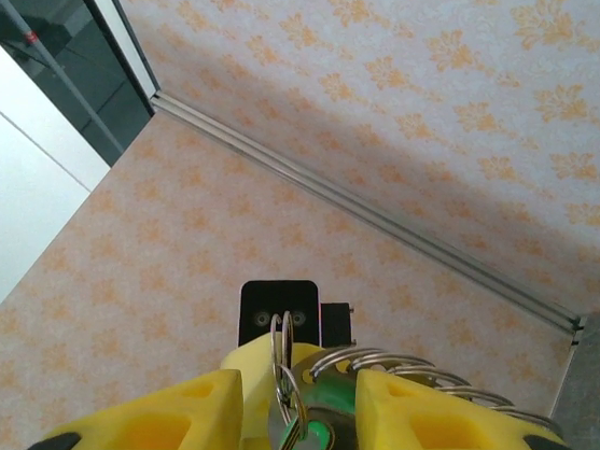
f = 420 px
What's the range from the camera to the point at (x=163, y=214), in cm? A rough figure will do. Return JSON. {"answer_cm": 85}
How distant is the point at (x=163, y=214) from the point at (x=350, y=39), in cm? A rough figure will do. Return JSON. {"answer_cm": 53}
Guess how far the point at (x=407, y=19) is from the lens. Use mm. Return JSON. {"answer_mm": 436}
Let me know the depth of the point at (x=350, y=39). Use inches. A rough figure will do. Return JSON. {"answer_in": 20}
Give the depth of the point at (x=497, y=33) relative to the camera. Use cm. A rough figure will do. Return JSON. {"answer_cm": 40}
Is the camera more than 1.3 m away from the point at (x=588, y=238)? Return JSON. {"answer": false}
